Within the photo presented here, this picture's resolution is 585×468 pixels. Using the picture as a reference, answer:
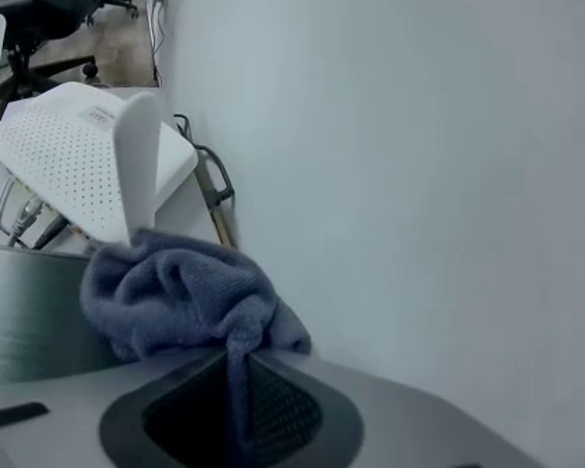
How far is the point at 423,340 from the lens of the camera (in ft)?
0.306

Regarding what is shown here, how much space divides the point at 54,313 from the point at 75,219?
6.2 centimetres

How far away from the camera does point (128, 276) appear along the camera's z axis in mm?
85

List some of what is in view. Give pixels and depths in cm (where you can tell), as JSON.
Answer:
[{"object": "cloth", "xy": [183, 289], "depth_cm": 9.2}, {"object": "wall", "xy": [417, 92]}]

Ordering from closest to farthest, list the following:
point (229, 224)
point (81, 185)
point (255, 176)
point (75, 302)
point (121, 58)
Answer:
point (75, 302) → point (81, 185) → point (255, 176) → point (229, 224) → point (121, 58)

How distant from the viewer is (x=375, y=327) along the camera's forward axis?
11.6 cm

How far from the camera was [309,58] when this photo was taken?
4.51 inches

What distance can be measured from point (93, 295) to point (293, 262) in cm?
14.0

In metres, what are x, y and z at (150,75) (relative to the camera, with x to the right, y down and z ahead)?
(-0.617, -0.766, 0.716)

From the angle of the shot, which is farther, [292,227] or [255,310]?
[292,227]

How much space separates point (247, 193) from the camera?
0.703 feet

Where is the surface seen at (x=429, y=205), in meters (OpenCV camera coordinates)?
(0.058, -0.012, 0.087)

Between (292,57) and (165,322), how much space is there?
0.181 m

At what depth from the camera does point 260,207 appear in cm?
19.9

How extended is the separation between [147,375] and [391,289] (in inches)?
4.54

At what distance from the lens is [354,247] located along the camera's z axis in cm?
12.2

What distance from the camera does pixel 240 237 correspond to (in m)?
0.248

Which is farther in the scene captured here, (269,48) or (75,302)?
(269,48)
